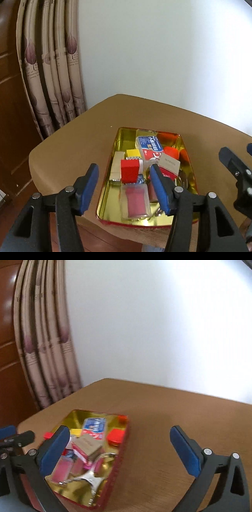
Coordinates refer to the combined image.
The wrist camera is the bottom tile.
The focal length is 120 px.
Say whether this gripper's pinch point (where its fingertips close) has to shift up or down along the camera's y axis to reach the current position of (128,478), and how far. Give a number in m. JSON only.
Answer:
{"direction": "down", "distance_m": 0.154}

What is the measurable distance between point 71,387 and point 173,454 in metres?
0.955

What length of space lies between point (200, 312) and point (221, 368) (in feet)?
0.837

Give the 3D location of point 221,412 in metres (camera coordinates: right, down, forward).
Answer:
(0.301, 0.077, 0.283)

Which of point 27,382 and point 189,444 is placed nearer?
point 189,444

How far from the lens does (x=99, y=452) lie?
20.9 centimetres

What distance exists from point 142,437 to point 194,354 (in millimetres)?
403

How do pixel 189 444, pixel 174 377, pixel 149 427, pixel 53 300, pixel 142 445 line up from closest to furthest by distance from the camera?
1. pixel 189 444
2. pixel 142 445
3. pixel 149 427
4. pixel 174 377
5. pixel 53 300

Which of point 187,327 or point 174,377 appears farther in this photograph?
point 174,377

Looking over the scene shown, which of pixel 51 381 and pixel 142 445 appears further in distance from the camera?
pixel 51 381

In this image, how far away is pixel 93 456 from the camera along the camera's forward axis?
0.195m

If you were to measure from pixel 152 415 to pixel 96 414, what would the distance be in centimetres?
19.3

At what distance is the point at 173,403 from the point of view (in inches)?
17.87

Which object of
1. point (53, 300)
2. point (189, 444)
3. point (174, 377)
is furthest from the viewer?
point (53, 300)

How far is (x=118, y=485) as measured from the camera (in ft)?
0.613

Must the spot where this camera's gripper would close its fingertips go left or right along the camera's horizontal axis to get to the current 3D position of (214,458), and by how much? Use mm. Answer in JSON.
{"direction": "right", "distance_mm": 62}

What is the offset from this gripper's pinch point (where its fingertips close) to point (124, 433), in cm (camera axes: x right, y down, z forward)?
(0.2, 7.4, 15.2)

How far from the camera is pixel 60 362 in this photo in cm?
86.9

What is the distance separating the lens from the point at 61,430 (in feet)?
0.292

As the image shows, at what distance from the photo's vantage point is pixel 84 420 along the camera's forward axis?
35.7 cm

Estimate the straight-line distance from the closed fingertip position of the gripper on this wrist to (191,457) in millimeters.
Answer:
81

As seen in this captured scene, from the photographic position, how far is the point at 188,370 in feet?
1.636

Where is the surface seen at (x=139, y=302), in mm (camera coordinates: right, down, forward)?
(72, -415, 493)

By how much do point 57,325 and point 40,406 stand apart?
0.682 m

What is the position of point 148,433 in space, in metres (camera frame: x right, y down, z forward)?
(0.067, 0.139, 0.331)

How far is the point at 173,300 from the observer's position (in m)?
0.409

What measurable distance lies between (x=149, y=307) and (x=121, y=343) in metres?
0.257
